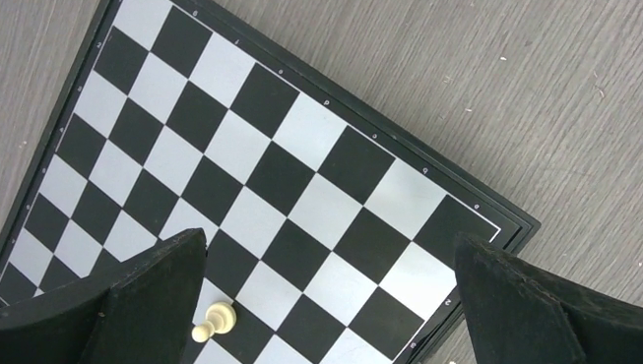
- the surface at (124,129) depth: 11.9 in.
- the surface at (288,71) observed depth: 10.3 in.
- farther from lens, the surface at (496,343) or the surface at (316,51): The surface at (316,51).
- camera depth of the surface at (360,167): 10.1 in.
